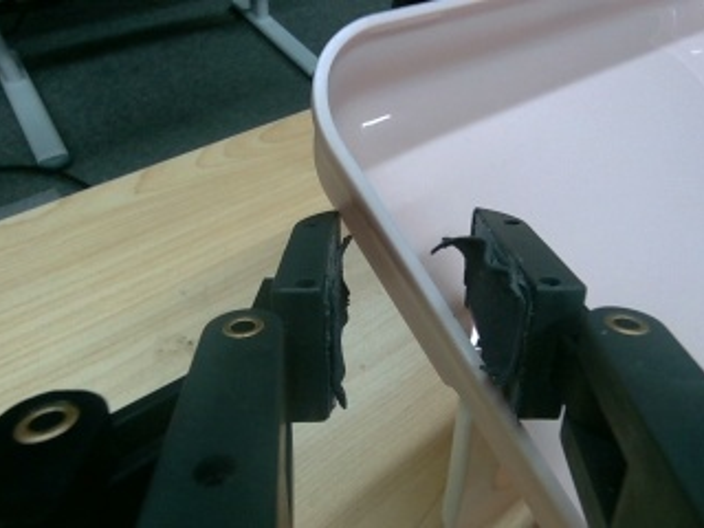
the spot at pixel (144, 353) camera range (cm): 23.7
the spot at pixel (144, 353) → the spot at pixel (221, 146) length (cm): 15.5
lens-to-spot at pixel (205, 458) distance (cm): 5.2
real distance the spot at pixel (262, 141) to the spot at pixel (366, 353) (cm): 17.3
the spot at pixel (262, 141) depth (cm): 33.6
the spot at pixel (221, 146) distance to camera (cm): 32.9
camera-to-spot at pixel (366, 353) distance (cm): 24.6
